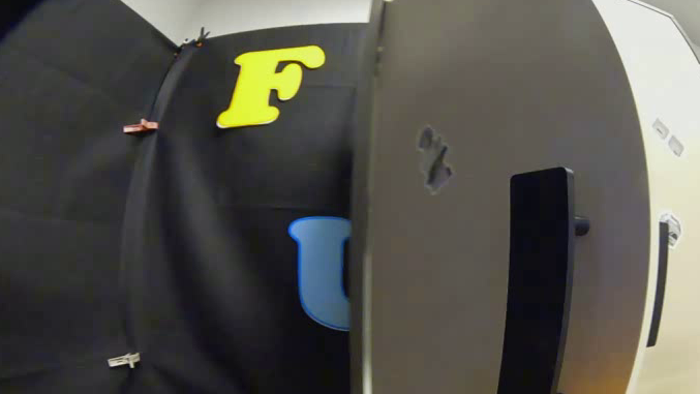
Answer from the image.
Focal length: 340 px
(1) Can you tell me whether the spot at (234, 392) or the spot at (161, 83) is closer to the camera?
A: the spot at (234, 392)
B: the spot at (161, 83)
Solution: A
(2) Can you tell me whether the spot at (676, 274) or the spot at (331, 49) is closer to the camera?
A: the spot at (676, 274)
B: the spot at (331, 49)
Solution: A
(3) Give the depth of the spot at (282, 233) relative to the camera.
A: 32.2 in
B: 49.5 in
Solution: A
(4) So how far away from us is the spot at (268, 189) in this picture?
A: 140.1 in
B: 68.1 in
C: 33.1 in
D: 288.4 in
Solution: C
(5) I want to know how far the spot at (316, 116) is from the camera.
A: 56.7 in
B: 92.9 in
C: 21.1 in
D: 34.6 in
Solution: D
